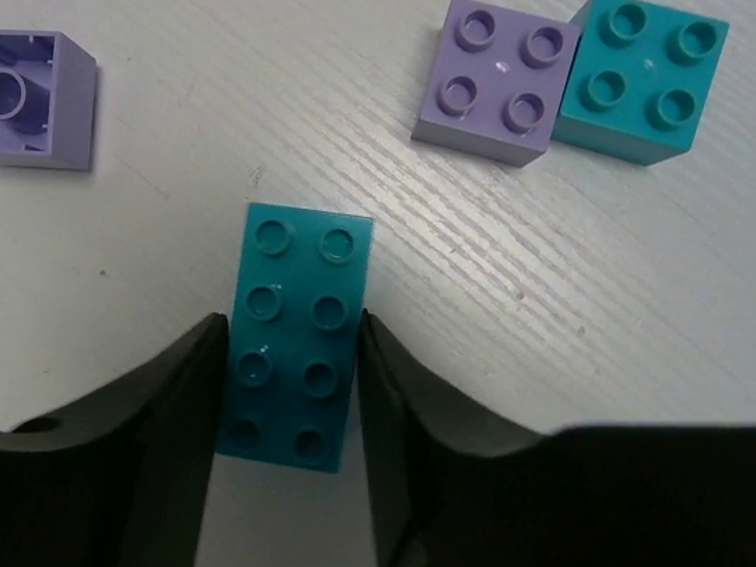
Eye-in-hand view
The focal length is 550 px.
Give your best guess for how wide the cyan square brick at column 640, row 59 is. In inches, please. Leave out the unit. 1.2
How far is the long cyan brick at column 294, row 322 located from the purple square brick at column 493, row 80, in inches? Leave out the unit. 2.9
